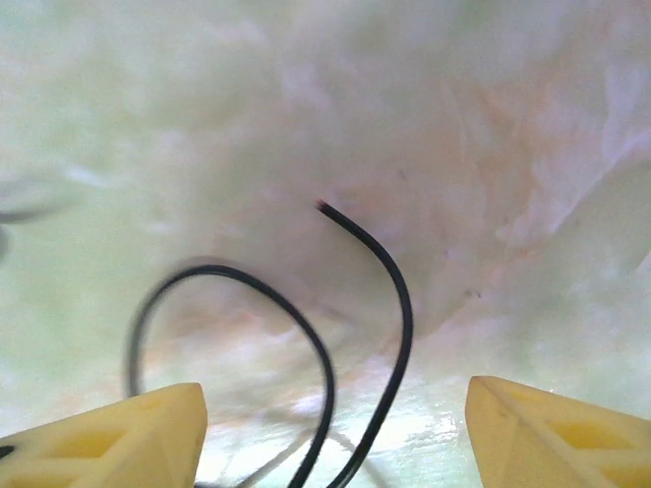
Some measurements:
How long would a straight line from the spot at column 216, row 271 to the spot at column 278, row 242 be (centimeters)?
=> 2.3
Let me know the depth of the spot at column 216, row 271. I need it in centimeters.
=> 12.9
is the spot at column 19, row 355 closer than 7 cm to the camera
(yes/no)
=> no
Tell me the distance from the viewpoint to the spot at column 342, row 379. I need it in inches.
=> 5.0
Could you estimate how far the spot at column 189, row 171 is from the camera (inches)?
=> 5.0
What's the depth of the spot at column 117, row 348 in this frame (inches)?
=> 5.3
